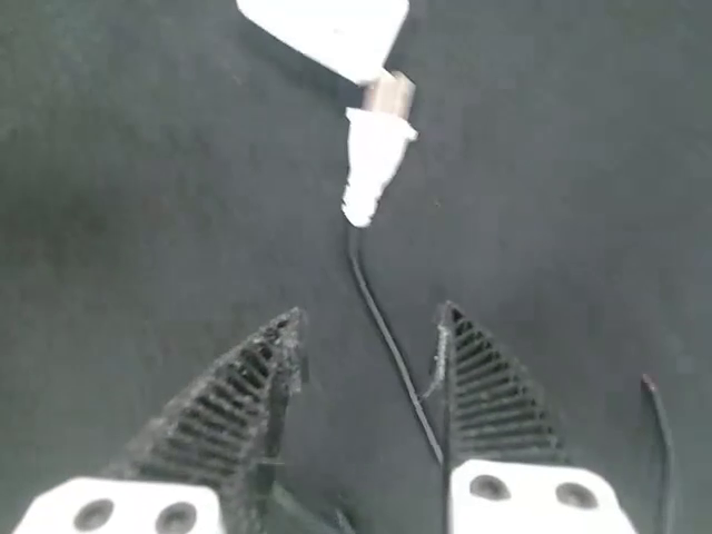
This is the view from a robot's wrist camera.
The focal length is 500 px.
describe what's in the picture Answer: A gripper with two ribbed black fingers is over a dark surface, with a white connector on a dark cable next to a white block at the top.
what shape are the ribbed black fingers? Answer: They're roughly triangular, tapering to a point.
So how far away from us is the surface at column 214, row 389 in this picture, in centimetres? Answer: About 9.8 cm from the camera.
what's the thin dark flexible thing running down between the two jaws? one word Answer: Cable
Need the farther of the white socket block seen at column 328, row 27 and the surface at column 391, row 454 from the camera. Answer: Looks like the surface at column 391, row 454.
Guess how far the spot seen at column 373, row 167 is from the lens. [centimetres] Answer: Estimated at 18.5 cm.
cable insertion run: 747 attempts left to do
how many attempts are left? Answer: There are 747 attempts left.
